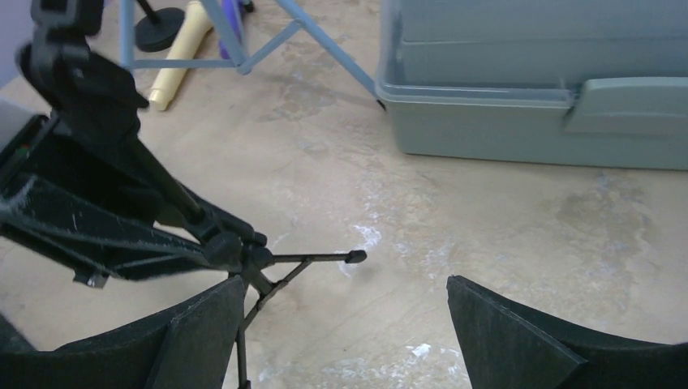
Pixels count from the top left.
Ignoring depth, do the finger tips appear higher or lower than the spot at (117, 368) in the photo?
higher

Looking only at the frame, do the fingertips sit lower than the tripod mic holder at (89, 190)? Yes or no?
yes

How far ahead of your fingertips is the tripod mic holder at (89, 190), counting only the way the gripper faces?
around 60 mm

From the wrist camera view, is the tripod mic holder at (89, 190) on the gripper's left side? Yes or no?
yes

